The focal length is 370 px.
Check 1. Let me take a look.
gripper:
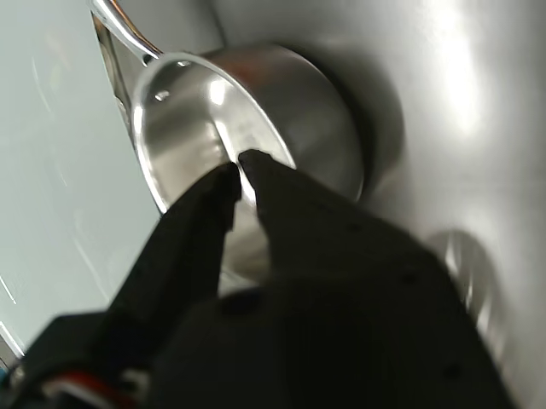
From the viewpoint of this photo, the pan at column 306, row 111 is 24 cm away.
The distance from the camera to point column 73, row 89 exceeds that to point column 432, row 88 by 26 cm.
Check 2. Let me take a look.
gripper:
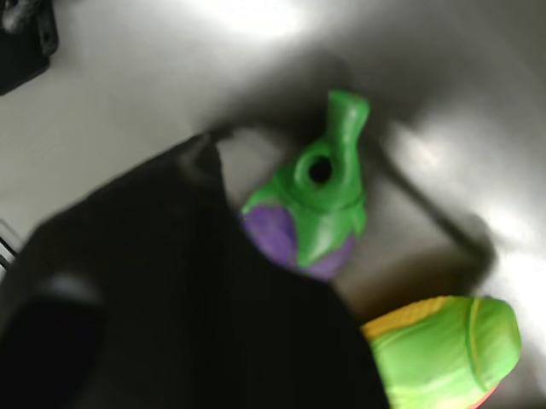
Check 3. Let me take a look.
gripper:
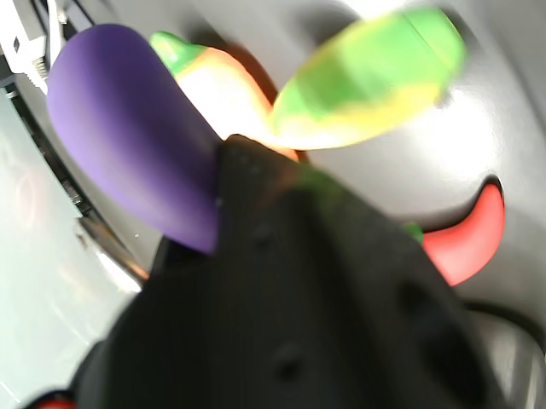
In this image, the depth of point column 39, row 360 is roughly 45 cm.
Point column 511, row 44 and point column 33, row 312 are 63 cm apart.
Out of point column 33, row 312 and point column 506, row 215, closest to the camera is point column 506, row 215.
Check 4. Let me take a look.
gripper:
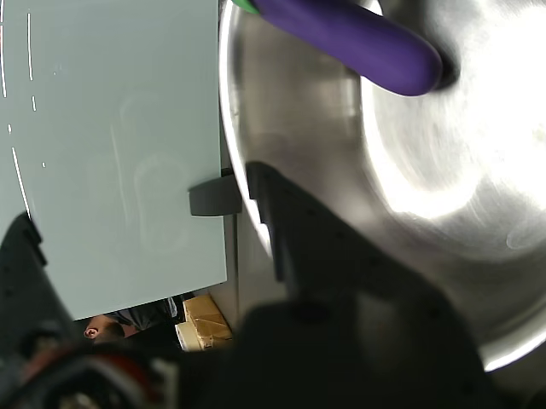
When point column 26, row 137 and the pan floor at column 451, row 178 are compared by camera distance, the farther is point column 26, row 137.
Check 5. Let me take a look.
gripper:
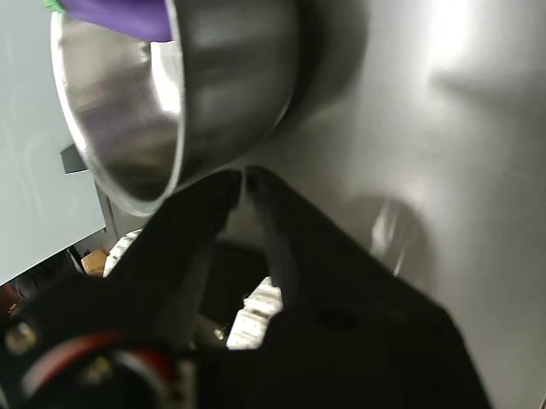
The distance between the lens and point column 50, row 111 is 45 cm.
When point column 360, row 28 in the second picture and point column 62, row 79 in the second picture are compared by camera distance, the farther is point column 62, row 79 in the second picture.
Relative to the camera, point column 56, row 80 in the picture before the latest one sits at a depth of 34 cm.
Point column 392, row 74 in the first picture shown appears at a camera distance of 25 cm.
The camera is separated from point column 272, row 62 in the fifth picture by 18 cm.
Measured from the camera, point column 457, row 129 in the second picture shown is 10 cm away.
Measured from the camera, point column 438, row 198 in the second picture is 11 cm away.
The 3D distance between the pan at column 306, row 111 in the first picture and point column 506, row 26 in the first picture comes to 16 cm.
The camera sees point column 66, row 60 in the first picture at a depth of 48 cm.
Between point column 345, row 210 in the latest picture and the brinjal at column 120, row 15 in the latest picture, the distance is 22 cm.
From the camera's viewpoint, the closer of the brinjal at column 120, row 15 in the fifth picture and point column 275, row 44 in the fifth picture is point column 275, row 44 in the fifth picture.
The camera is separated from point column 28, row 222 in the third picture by 43 cm.
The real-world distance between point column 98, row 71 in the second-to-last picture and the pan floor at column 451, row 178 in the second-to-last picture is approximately 36 cm.
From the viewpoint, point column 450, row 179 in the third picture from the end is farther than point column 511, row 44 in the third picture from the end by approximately 6 cm.
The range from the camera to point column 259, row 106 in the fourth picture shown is 22 cm.
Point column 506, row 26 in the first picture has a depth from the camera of 16 cm.
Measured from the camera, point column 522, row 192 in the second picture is 10 cm away.
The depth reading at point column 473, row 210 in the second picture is 11 cm.
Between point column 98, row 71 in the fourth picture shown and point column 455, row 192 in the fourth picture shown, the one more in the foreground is point column 455, row 192 in the fourth picture shown.
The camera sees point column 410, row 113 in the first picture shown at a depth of 25 cm.
